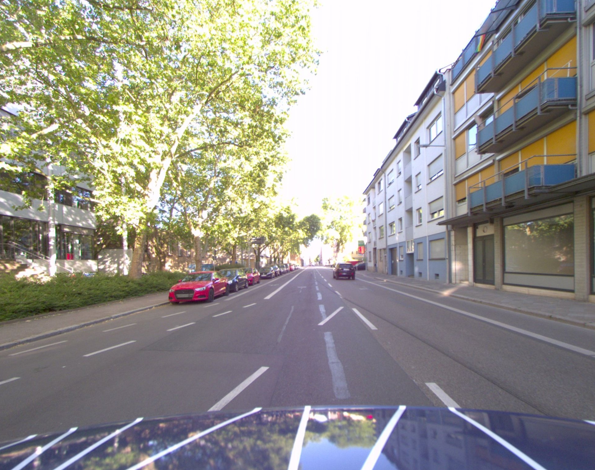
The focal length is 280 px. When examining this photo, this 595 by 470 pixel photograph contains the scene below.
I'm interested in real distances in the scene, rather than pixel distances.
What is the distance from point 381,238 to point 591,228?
2651 cm

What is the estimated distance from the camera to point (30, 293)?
9.36 m

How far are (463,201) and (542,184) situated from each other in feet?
26.0

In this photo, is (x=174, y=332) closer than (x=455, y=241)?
Yes

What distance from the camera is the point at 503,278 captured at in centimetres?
1231

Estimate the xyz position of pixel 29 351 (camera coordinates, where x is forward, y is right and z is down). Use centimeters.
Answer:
(629, -600, 264)

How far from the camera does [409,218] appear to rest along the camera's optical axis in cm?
2594

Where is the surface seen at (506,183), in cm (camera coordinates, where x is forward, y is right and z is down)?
(1034, 778, -188)

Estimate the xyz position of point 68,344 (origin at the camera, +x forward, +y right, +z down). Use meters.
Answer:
(6.71, -5.47, 2.65)

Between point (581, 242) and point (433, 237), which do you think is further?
point (433, 237)

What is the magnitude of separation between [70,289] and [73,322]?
317cm

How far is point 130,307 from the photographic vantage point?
11.9 metres

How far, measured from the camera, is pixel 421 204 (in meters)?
22.0

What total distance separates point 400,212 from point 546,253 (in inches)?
613

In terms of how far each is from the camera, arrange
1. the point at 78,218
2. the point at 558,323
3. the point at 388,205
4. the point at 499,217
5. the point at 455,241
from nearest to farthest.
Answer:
the point at 558,323 < the point at 499,217 < the point at 455,241 < the point at 78,218 < the point at 388,205

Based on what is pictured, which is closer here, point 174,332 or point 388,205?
point 174,332

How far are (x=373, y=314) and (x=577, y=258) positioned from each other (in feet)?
22.6

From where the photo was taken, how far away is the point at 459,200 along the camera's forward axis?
16468 mm

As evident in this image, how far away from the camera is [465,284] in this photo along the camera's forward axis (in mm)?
15741

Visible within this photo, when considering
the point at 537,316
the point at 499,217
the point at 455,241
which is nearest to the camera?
the point at 537,316

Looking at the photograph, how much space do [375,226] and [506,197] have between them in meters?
28.4

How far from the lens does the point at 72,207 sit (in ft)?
88.0

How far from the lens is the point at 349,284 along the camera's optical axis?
2120 cm
